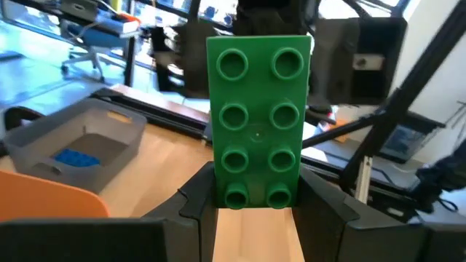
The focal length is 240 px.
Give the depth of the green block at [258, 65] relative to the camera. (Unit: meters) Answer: The green block at [258, 65] sits about 0.075m away.
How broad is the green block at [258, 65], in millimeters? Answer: Close to 31mm.
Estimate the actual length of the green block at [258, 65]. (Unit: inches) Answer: 2.4in end to end.
